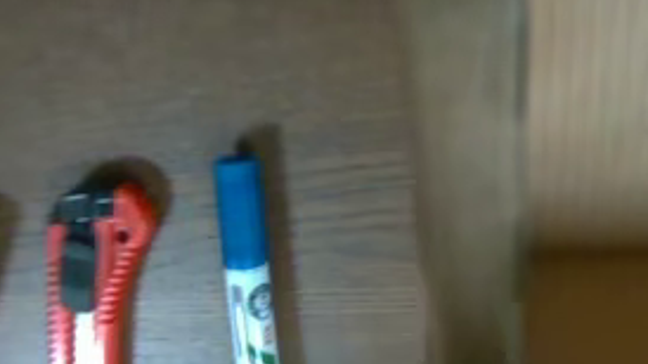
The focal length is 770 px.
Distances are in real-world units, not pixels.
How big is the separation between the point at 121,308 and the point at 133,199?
0.165ft

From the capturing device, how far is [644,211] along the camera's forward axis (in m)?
0.225

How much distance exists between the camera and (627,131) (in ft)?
0.711

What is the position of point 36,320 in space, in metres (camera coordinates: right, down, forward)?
(-0.108, 0.052, 0.331)

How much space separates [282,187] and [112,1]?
86 mm

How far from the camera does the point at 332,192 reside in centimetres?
27.5

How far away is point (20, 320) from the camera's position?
33.3cm

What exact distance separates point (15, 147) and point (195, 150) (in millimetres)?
70

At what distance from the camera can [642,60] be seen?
20.7cm

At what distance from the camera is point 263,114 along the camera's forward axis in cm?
27.3

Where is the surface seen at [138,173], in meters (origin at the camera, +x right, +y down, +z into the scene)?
(-0.064, -0.004, 0.295)

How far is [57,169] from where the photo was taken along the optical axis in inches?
12.00

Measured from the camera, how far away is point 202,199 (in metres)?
0.291

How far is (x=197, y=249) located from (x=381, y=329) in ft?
0.241

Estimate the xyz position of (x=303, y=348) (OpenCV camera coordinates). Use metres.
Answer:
(-0.006, 0.062, 0.299)

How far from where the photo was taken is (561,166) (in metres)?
0.224
